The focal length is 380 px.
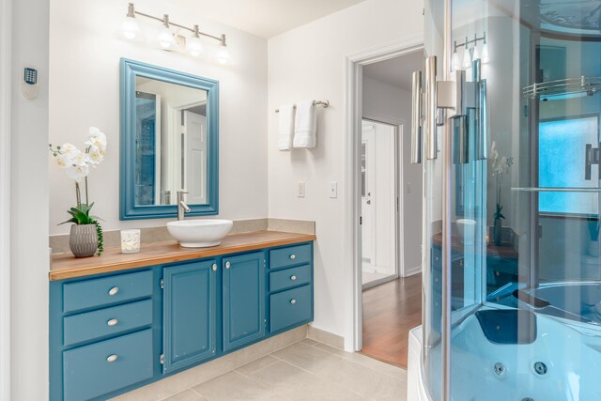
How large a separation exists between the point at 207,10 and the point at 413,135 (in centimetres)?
203

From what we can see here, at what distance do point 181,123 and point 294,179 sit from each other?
3.09ft

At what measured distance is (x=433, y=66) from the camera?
43.6 inches

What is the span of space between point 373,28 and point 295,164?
3.66 ft

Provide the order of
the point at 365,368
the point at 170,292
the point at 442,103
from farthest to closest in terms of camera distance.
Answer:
the point at 365,368 → the point at 170,292 → the point at 442,103

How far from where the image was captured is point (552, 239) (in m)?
1.15

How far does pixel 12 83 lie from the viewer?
61.7 inches

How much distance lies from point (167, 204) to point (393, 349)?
186 centimetres

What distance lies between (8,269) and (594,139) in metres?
2.08

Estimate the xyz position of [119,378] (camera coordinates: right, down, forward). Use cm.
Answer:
(-87, 86, 182)

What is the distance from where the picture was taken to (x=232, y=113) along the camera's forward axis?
292 cm

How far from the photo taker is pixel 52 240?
2029 mm

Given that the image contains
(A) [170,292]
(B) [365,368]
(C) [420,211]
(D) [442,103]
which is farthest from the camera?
(C) [420,211]

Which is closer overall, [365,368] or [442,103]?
[442,103]

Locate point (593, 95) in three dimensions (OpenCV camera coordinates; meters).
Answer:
(0.77, -0.28, 1.00)

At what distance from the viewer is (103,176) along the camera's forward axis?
223cm

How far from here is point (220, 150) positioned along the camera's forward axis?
285 cm

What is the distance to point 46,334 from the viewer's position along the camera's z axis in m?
1.62

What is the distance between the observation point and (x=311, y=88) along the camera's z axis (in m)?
2.88

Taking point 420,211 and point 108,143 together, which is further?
point 420,211

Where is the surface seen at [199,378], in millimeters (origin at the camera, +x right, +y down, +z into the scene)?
(-600, 1060, 2244)

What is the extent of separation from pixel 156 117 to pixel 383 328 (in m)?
2.35
